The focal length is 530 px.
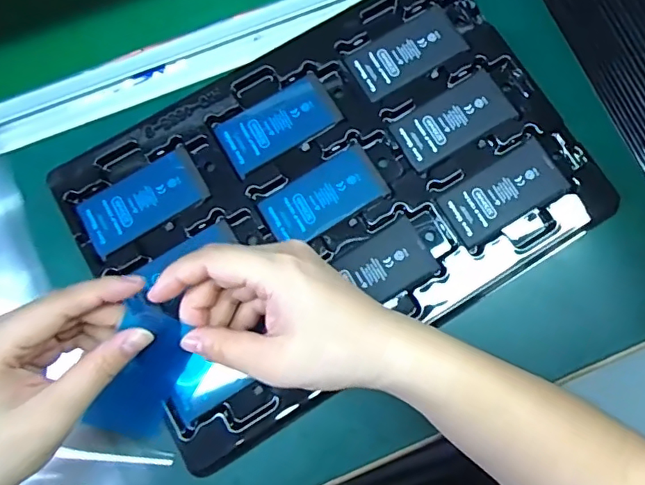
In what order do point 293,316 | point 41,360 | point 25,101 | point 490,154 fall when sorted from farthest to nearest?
point 25,101
point 490,154
point 41,360
point 293,316

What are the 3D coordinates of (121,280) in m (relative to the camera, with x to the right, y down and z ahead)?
(-0.107, 0.019, 0.295)

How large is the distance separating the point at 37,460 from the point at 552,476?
10.53 inches

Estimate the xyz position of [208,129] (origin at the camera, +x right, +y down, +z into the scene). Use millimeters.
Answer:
(-79, -81, 375)

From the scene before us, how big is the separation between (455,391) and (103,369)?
18.9cm

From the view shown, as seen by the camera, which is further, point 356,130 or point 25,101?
point 25,101

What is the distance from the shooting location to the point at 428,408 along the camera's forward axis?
29.1cm

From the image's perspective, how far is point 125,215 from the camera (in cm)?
37.6

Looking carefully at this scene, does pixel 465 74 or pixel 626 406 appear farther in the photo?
pixel 626 406

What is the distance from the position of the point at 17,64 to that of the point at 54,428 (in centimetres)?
28.3

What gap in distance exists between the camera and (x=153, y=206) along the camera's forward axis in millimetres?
375

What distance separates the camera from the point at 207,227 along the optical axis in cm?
37.1

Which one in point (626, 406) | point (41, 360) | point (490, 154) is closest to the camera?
point (41, 360)

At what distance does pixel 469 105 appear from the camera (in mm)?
368

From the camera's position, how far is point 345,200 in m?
0.367

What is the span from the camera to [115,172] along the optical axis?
0.383 metres

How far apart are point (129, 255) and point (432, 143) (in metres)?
0.224

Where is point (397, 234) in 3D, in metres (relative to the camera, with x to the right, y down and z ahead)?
(0.053, -0.007, 0.361)

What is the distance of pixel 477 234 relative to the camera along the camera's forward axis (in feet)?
1.168

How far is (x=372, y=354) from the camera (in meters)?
0.284

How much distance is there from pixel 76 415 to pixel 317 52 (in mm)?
272

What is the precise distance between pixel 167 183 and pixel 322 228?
11.3 centimetres
